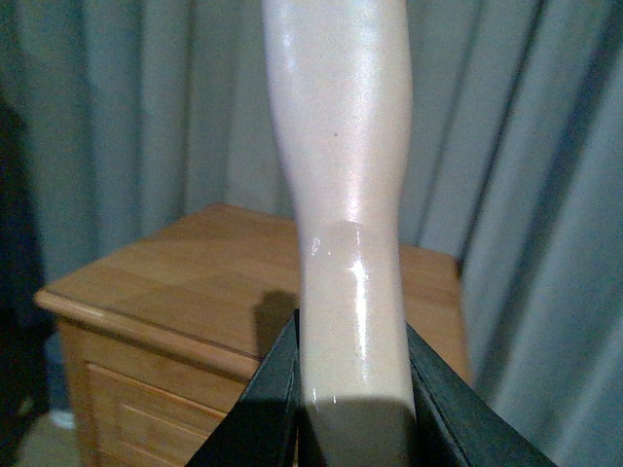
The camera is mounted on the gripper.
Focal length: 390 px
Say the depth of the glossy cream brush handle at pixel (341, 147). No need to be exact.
3 inches

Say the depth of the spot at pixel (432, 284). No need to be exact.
22 inches

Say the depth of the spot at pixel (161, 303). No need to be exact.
18 inches

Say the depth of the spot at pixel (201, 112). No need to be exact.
29 inches

